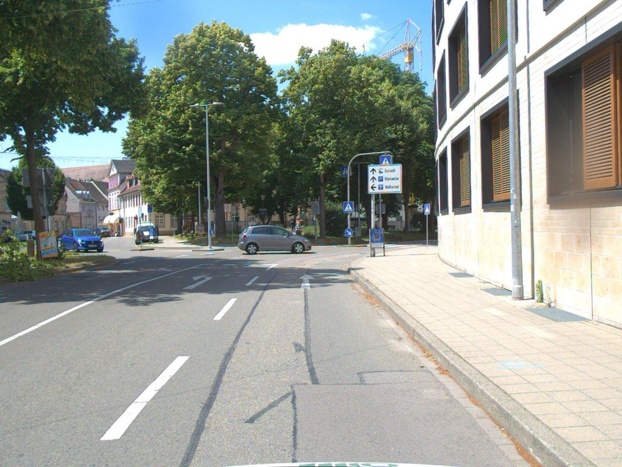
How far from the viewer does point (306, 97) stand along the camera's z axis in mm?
48317

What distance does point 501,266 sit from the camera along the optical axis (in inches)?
527

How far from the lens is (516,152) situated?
1098 cm

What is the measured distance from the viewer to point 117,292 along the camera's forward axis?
14.2m

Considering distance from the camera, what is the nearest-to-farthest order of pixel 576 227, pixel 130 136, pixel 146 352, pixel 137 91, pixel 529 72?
pixel 146 352, pixel 576 227, pixel 529 72, pixel 137 91, pixel 130 136

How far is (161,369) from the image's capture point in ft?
21.7

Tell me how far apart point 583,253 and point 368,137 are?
43253mm

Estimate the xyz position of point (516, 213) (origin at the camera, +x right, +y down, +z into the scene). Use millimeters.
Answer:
(3618, -336, 10998)

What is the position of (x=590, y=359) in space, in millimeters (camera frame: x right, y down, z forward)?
(2765, 1182, 6193)

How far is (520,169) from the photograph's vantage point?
36.3 feet

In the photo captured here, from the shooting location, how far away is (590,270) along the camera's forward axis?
29.1ft

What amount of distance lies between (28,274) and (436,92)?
16009 millimetres

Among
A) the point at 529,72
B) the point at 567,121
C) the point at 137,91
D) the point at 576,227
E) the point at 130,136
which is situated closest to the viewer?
the point at 576,227

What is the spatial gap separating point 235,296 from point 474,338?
6860mm

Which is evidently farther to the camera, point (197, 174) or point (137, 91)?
point (197, 174)

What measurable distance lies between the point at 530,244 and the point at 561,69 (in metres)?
3.04

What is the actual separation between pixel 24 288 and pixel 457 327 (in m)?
11.0

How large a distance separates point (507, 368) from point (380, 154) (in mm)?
47243

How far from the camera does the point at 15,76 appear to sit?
2306 cm

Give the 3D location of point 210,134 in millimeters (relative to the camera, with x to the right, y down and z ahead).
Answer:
(-7504, -7035, 46894)

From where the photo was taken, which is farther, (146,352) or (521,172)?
(521,172)

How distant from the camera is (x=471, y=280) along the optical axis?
14.7 meters

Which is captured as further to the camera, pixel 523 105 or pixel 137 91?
pixel 137 91
